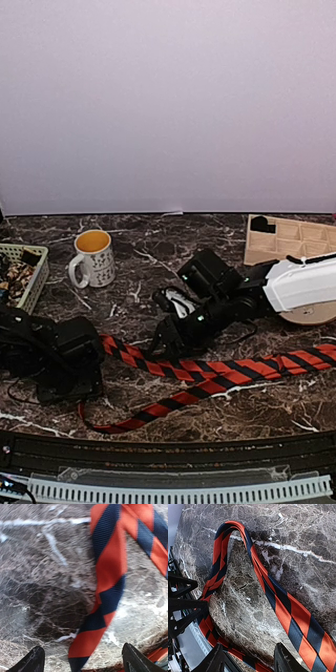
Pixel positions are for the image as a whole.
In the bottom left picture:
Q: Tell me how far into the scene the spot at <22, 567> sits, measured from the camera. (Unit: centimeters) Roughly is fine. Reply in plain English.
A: It's 9 centimeters away.
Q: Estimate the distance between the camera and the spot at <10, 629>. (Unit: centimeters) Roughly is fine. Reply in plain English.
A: Somewhere near 10 centimeters.
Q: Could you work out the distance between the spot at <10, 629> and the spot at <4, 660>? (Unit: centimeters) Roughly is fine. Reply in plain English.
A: ~5 centimeters
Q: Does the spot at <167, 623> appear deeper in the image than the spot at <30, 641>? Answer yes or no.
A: yes
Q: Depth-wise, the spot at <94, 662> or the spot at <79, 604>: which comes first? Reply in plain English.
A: The spot at <79, 604> is closest.
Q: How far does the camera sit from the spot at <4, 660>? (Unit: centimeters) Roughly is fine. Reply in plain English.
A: About 11 centimeters.
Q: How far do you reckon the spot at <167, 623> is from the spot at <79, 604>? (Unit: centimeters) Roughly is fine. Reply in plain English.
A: roughly 14 centimeters
